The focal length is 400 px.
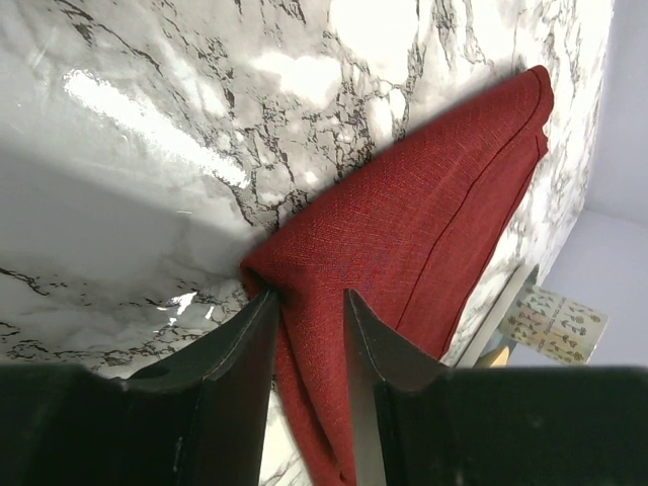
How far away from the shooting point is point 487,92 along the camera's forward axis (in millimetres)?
234

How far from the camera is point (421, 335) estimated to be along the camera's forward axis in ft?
1.108

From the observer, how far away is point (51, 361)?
4.34 inches

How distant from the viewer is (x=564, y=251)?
87.8 centimetres

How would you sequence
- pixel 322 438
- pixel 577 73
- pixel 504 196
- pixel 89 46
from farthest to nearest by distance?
pixel 577 73 → pixel 504 196 → pixel 322 438 → pixel 89 46

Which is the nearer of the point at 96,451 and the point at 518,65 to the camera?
the point at 96,451

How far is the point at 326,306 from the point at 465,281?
0.223 m

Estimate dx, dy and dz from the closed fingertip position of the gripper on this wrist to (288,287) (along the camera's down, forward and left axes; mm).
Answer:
(-3, 12, 9)

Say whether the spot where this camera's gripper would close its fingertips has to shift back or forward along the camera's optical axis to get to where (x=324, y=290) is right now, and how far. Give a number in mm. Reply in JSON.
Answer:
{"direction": "forward", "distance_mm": 30}

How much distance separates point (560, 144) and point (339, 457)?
0.410 meters

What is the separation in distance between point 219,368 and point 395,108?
0.480ft

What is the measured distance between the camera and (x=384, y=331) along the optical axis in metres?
0.101

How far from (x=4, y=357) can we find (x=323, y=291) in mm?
113

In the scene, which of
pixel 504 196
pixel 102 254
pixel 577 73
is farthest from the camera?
pixel 577 73

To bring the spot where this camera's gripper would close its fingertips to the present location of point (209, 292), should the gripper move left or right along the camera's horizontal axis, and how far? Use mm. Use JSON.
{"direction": "left", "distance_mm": 36}

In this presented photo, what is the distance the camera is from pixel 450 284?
336 millimetres

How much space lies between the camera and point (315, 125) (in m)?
0.148

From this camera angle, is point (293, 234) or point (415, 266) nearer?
point (293, 234)

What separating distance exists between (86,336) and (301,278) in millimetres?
78

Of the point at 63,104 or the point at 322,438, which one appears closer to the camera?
the point at 63,104

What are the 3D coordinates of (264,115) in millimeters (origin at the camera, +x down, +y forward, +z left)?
(-43, 130, 20)

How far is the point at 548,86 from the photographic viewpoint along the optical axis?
0.868 feet

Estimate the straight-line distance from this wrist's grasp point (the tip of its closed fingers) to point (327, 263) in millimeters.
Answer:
27

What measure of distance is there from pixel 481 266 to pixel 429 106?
228mm

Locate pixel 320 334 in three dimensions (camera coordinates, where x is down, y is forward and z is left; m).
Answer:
(0.042, 0.191, 0.003)

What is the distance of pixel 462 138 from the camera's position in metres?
0.219

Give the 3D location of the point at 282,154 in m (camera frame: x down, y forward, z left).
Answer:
(-0.034, 0.142, 0.016)
